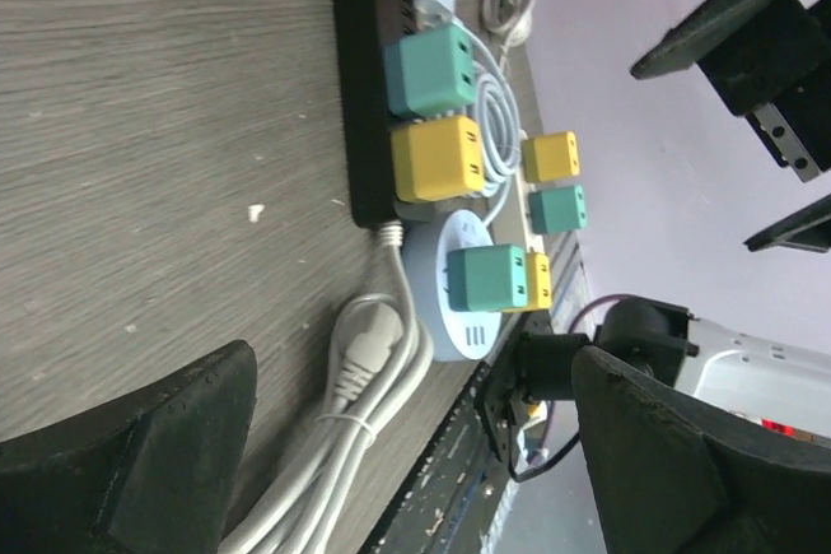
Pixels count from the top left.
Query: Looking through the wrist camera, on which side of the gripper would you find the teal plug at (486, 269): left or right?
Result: Right
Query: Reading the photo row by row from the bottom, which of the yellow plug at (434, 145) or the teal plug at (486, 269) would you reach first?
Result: The teal plug
